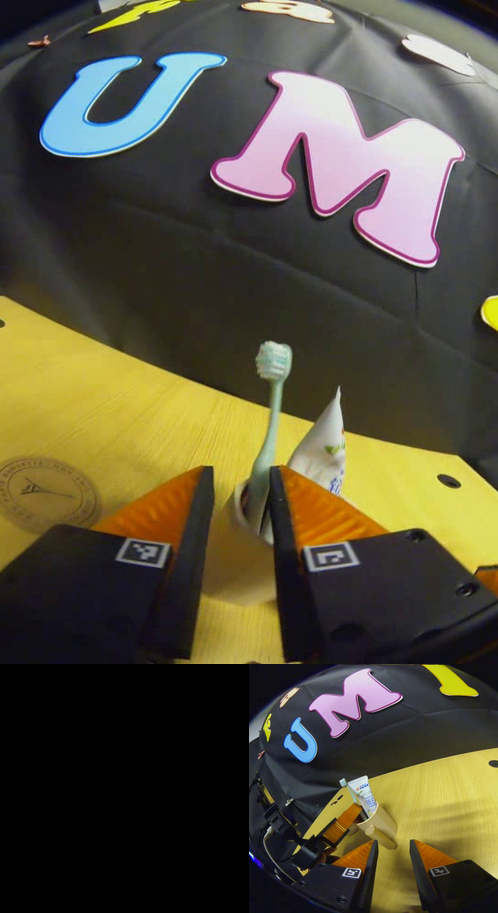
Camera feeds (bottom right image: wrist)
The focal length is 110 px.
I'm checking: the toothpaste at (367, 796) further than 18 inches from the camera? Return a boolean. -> false
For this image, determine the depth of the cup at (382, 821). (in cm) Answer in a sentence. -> The estimated depth of the cup at (382, 821) from the camera is 20.9 centimeters.
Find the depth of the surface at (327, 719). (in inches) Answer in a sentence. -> From the lens, the surface at (327, 719) is about 14.9 inches away.
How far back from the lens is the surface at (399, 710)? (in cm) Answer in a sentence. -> From the lens, the surface at (399, 710) is about 29.1 centimeters away.
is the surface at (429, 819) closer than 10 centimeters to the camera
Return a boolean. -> false
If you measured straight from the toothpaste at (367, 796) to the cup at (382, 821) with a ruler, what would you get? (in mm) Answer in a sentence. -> The actual distance between the toothpaste at (367, 796) and the cup at (382, 821) is close to 63 millimeters.
